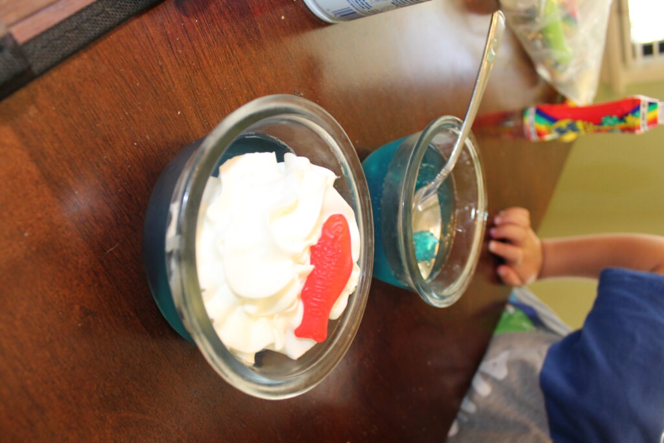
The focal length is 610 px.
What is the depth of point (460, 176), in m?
0.328
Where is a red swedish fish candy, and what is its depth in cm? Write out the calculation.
Pixel: (325, 277)
Edges: (310, 337), (341, 215)
Apparent size = √((341 − 310)² + (337 − 215)²) = 126 px
True size ≈ 4.7 cm
Depth = focal length × true size ÷ apparent size = 610 × 4.7 ÷ 126 = 22.8 cm
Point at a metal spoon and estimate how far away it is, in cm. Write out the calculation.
Pixel: (473, 106)
Edges: (423, 210), (502, 15)
Apparent size = √((502 − 423)² + (210 − 15)²) = 210 px
True size ≈ 10.5 cm
Depth = focal length × true size ÷ apparent size = 610 × 10.5 ÷ 210 = 30.5 cm
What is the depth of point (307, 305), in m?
0.227
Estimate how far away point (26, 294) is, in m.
0.198
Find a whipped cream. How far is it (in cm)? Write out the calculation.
Pixel: (266, 248)
Edges: (249, 362), (275, 157)
Apparent size = √((275 − 249)² + (362 − 157)²) = 207 px
True size ≈ 7.4 cm
Depth = focal length × true size ÷ apparent size = 610 × 7.4 ÷ 207 = 21.8 cm
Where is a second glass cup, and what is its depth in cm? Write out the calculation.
Pixel: (432, 228)
Edges: (425, 129), (432, 304)
Apparent size = √((432 − 425)² + (304 − 129)²) = 175 px
True size ≈ 8.8 cm
Depth = focal length × true size ÷ apparent size = 610 × 8.8 ÷ 175 = 30.7 cm
